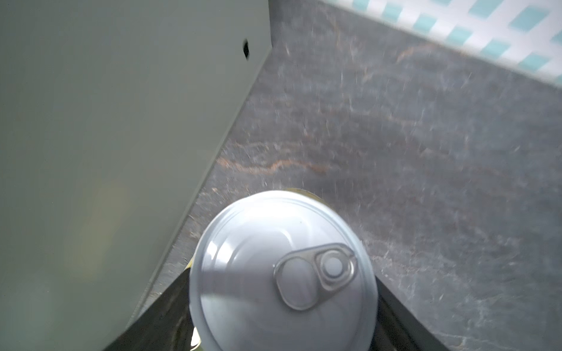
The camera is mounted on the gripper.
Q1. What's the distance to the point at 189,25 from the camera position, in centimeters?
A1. 15.8 centimeters.

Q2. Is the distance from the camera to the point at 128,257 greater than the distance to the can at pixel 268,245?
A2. Yes.

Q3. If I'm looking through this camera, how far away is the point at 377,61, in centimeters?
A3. 32.6 centimeters.

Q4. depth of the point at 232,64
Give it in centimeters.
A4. 23.8 centimeters.

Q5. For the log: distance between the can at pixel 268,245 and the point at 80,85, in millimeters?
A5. 130 millimeters.

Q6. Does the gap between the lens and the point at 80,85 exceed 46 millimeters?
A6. Yes.

